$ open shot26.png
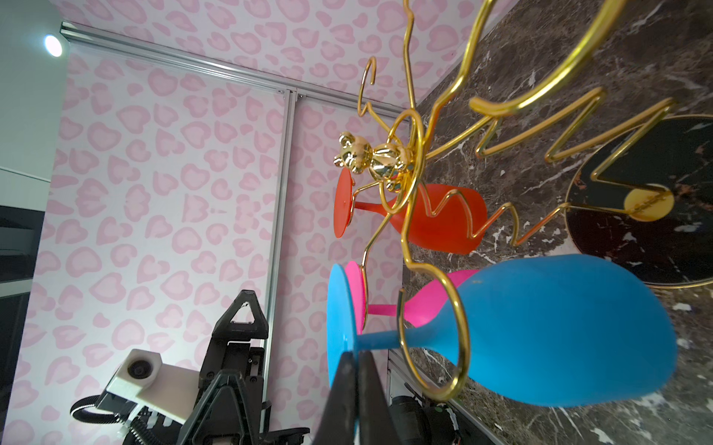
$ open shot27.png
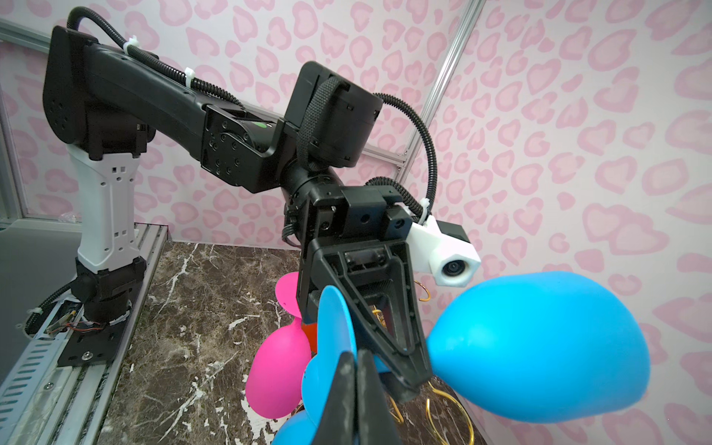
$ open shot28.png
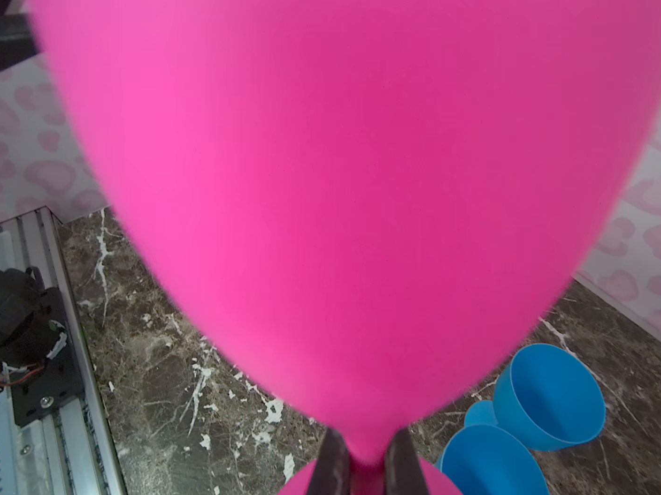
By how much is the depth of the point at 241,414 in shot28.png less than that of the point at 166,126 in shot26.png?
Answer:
25.8 centimetres
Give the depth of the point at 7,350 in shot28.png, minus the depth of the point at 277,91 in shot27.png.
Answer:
-25.4 centimetres
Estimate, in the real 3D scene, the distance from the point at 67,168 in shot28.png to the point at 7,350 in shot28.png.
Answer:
37.2 centimetres
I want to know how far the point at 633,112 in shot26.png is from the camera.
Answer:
28.1 centimetres
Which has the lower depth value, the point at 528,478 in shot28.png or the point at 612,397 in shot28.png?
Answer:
The point at 528,478 in shot28.png
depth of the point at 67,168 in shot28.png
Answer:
67.9 centimetres
